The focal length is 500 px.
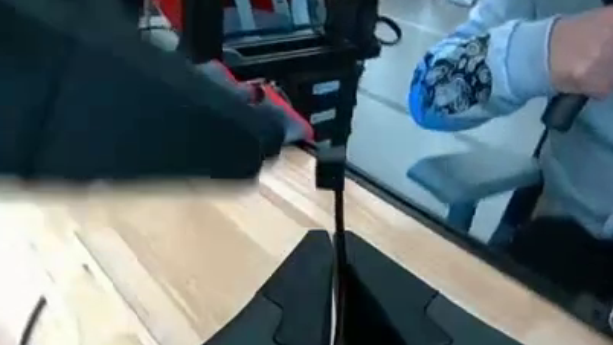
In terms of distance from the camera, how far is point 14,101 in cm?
8.0

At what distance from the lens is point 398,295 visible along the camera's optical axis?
0.074 meters

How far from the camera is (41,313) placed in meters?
0.241

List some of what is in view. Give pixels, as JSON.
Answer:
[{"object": "person", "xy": [589, 54]}, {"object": "small block", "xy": [328, 168]}, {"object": "ziptie", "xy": [339, 217]}]

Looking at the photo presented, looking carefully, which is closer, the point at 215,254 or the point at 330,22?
the point at 215,254

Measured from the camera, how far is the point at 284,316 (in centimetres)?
6.7

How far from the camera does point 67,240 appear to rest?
29.1 centimetres

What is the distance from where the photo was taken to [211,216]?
32.9 centimetres

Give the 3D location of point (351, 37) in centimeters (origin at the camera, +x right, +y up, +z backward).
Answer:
(6.0, 18.2, -66.6)

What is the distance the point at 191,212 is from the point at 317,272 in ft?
0.856

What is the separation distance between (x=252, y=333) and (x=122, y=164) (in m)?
0.041

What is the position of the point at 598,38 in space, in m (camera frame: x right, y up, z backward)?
(0.224, 0.103, -0.383)

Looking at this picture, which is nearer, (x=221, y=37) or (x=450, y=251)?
(x=450, y=251)

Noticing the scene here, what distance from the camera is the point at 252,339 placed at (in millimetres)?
61

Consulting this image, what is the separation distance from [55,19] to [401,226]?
292 mm

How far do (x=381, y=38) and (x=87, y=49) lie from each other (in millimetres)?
700

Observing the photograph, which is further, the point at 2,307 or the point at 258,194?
the point at 258,194

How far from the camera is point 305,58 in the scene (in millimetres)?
603
